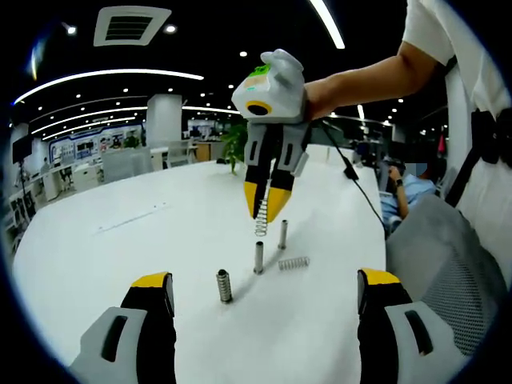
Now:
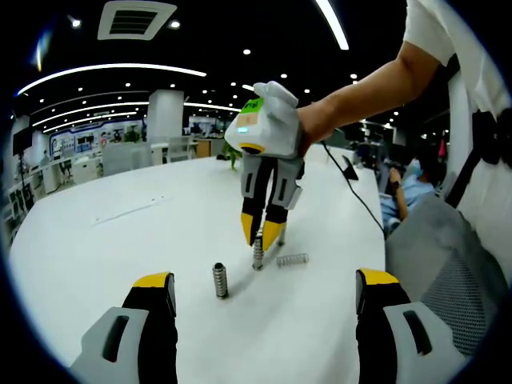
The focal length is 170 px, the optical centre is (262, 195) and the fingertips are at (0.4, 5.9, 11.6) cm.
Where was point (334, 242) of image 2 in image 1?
[335, 243]
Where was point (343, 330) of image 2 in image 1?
[345, 331]
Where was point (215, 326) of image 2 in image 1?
[219, 329]
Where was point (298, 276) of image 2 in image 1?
[300, 279]
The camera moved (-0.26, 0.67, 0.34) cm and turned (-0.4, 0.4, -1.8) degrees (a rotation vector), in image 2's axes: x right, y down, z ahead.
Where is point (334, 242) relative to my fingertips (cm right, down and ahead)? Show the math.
Same point in image 1: (335, 243)
Lens distortion: small
Corrected for the turn = (335, 243) rotated by (0.4, -0.4, 1.8) degrees = (332, 244)
Parallax in x = 332 - 334 = -2 px, too small to triangulate
Depth ~ 33.1 cm
Right of the camera ~ 15.6 cm
Down from the camera ~ 10.1 cm
From the fingertips = (right, down, depth) - fingertips = (15.6, 10.1, 33.1) - (0.4, 5.9, 11.6) = (15.2, 4.2, 21.5) cm
Between the fingers? no
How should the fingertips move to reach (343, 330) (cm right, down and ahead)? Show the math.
Same point in image 1: (345, 331)
Lens distortion: too large to triangulate
Depth ~ 14.2 cm
Right of the camera ~ 10.1 cm
Down from the camera ~ 16.8 cm
From the fingertips = (right, down, depth) - fingertips = (10.1, 16.8, 14.2) - (0.4, 5.9, 11.6) = (9.7, 10.9, 2.6) cm
Between the fingers? no
